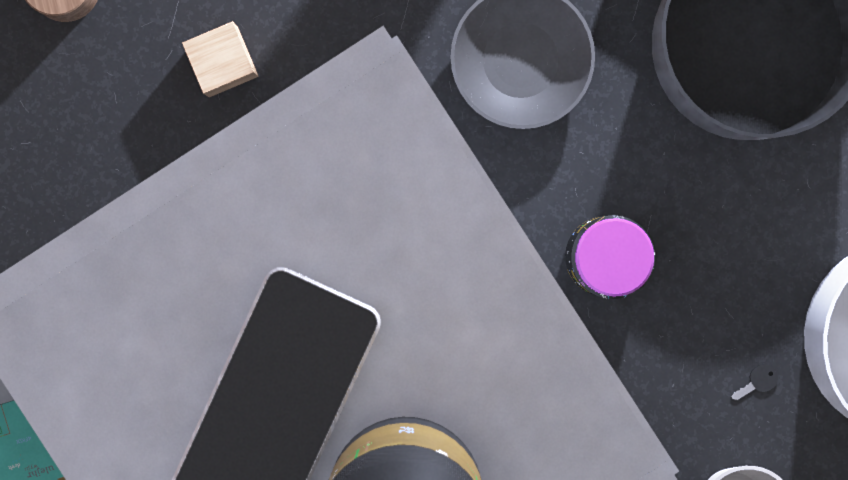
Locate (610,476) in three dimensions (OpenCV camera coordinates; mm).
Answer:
(107, 135, 1145)

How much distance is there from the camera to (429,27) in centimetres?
170.4

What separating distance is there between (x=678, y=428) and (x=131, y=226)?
2.295ft

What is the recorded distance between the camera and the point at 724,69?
5.579ft

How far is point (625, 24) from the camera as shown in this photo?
170.4 centimetres

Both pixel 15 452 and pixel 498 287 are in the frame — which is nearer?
pixel 498 287

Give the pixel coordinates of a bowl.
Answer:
[522,60]

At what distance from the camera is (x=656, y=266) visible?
67.11 inches

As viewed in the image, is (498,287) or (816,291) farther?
(816,291)

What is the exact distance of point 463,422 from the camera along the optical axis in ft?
3.757

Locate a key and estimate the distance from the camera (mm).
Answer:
[758, 381], 1702 mm

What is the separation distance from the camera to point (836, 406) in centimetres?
167.4

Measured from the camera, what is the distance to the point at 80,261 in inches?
45.07

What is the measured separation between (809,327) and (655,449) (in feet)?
1.872

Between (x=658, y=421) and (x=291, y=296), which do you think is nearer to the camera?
(x=291, y=296)

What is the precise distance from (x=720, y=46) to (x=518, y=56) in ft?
0.564

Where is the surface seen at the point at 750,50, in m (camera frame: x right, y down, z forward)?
(0.277, -0.161, 1.700)

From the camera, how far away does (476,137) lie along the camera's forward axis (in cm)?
170.5

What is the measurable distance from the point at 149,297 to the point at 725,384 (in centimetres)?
70.2
